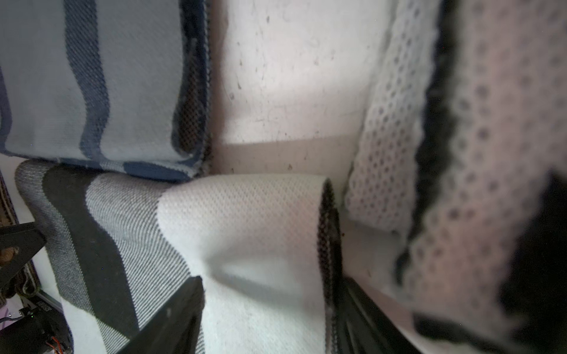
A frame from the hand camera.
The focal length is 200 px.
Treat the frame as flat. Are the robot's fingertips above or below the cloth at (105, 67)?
The robot's fingertips appear below the cloth at (105, 67) in the frame.
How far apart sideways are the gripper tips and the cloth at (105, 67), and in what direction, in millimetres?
Estimate: 88 millimetres left.
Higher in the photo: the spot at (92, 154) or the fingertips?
In the photo, the spot at (92, 154) appears higher than the fingertips.
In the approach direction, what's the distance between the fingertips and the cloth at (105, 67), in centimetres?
The cloth at (105, 67): 5 centimetres.
